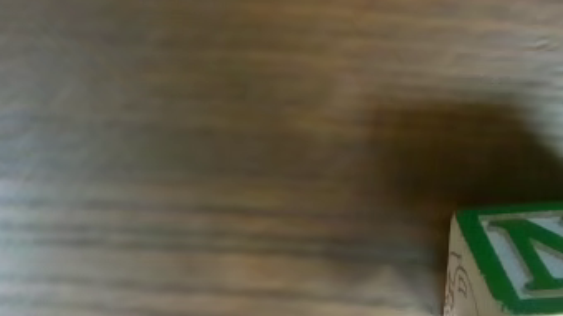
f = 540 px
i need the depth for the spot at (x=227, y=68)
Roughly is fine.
Around 9 cm
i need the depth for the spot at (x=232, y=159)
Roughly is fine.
Around 10 cm
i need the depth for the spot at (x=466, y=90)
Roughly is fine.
Around 9 cm
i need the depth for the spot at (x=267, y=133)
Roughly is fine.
Around 9 cm
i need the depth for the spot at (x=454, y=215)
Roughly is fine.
Around 10 cm
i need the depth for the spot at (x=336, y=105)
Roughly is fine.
Around 9 cm
